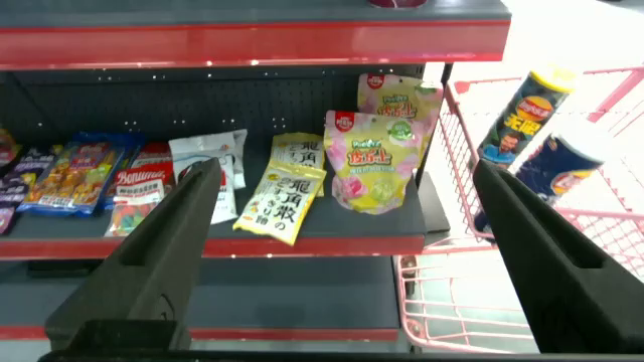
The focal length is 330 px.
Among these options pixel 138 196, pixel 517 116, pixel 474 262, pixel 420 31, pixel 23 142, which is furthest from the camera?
pixel 474 262

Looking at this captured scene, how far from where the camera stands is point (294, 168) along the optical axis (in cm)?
73.7

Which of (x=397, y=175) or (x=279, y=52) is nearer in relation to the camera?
(x=279, y=52)

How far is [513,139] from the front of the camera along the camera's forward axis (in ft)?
1.759

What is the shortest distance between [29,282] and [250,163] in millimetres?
846

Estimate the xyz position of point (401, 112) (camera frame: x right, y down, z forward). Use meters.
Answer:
(0.169, -0.145, 0.683)

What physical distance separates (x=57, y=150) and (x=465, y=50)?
911 millimetres

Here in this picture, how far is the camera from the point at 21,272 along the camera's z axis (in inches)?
40.87

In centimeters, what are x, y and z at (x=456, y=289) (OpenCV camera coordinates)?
(46.4, 36.4, 112.4)

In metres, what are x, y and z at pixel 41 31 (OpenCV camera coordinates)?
(-0.284, -0.155, 0.337)

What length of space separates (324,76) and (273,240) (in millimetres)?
361

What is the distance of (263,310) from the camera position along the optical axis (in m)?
0.950

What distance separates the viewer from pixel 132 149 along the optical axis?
2.621 ft

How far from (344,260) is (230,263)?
0.354 metres

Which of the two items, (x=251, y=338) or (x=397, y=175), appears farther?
(x=251, y=338)

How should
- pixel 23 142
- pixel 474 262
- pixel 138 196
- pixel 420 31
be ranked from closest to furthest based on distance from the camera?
pixel 420 31, pixel 138 196, pixel 23 142, pixel 474 262

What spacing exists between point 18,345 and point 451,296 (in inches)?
52.04

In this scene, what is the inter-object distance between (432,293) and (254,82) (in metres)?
0.866

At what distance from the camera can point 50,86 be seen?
73.3 cm

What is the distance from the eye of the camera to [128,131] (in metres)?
0.823

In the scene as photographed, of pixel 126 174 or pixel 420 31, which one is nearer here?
pixel 420 31

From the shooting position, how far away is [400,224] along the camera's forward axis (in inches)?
26.09

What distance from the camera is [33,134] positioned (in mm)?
831
